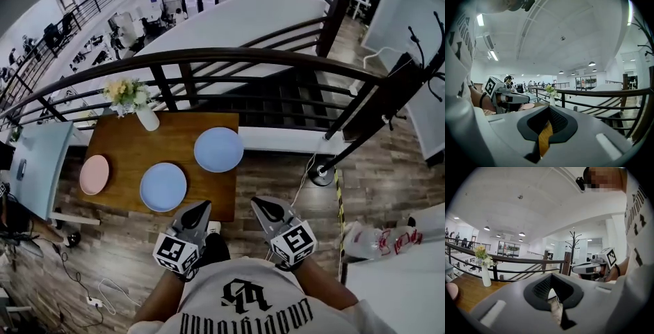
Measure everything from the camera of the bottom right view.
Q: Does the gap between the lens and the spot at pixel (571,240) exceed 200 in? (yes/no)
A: No
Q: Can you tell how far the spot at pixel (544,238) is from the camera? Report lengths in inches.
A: About 144.8 in
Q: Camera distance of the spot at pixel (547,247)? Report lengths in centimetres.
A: About 424.8 cm
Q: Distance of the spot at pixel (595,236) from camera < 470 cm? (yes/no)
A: Yes
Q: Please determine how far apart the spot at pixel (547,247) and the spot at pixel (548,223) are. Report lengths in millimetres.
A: About 2128 mm
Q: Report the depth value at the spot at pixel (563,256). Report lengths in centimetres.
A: About 393.2 cm
